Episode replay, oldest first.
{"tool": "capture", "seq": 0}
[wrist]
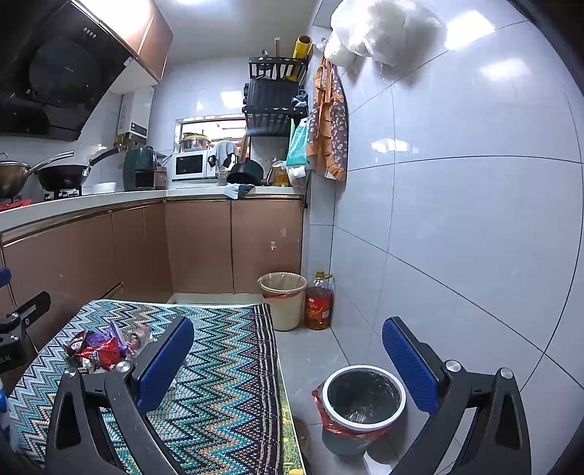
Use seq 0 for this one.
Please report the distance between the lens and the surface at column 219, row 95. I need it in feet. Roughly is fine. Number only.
5
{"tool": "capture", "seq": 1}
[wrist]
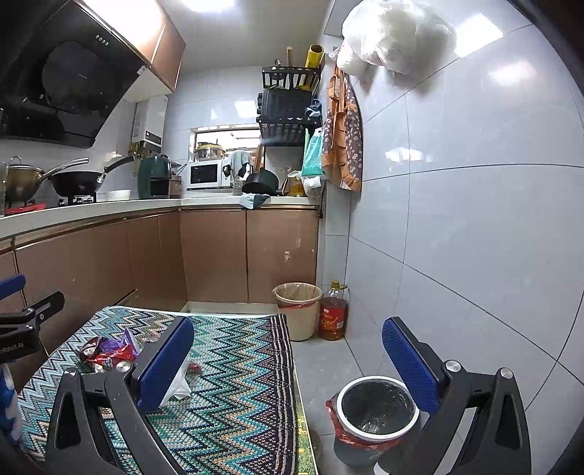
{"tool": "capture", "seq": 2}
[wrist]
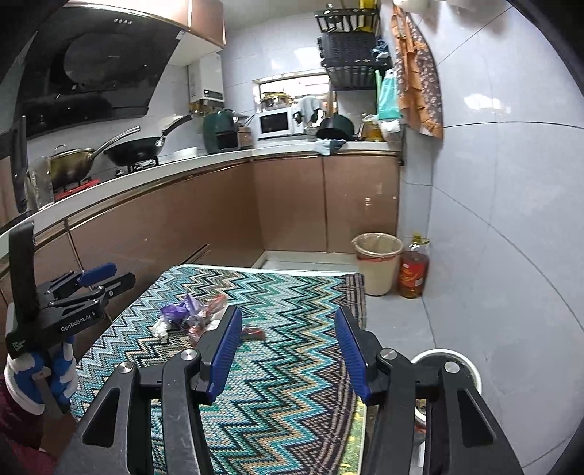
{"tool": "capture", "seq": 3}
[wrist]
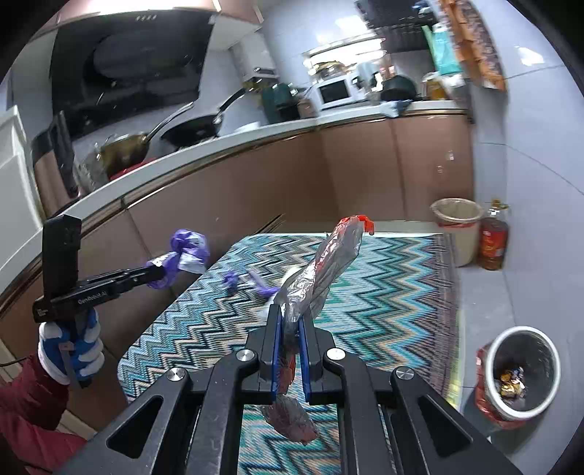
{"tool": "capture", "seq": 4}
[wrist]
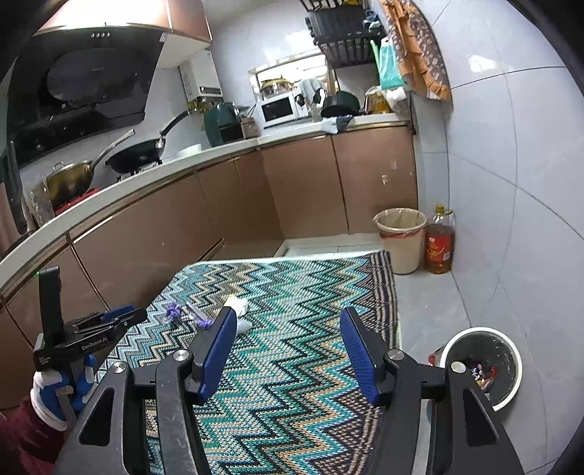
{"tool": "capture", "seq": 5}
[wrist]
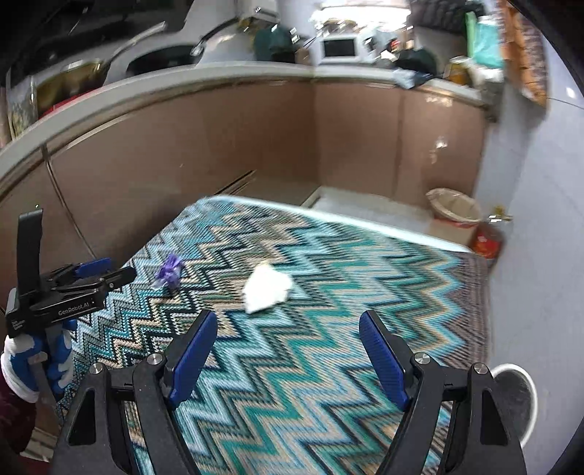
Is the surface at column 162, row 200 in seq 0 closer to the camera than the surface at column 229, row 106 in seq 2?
yes
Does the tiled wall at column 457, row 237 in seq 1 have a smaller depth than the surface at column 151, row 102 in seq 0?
yes
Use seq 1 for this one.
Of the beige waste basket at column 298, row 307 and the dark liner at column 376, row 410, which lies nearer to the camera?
dark liner
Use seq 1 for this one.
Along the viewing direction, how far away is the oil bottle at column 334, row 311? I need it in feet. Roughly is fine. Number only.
4
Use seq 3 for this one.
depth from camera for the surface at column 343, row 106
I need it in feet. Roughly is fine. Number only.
5
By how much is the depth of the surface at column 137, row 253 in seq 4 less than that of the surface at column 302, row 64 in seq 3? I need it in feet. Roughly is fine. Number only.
3
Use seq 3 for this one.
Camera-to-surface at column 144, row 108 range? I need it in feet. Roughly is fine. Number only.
3
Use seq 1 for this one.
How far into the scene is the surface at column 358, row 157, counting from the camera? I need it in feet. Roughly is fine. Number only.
3
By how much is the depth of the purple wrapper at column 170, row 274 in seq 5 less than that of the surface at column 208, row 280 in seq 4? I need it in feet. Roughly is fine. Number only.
1
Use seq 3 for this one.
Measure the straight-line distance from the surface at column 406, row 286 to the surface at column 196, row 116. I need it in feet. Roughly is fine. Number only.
5
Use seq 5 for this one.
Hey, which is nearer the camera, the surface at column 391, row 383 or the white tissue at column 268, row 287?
surface at column 391, row 383
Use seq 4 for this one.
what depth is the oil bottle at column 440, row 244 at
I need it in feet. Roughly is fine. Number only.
3
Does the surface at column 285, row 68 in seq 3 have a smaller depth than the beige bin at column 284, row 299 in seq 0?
no
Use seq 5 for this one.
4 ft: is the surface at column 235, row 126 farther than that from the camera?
no
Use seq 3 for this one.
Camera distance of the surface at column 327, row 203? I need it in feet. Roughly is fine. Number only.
4
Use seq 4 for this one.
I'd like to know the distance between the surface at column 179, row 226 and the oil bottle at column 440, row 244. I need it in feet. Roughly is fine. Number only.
4
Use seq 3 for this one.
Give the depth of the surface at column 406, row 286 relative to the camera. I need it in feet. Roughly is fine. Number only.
1
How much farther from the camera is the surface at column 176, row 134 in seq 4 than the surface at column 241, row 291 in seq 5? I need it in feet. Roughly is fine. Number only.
3
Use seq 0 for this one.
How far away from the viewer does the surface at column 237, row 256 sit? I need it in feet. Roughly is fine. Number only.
5
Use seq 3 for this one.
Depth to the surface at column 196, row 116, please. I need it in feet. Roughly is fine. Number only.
4
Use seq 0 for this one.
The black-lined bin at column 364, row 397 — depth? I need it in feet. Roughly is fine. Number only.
2
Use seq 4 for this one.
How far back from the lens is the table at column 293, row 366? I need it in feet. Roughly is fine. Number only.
1
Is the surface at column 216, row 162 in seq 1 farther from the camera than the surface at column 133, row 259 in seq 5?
yes
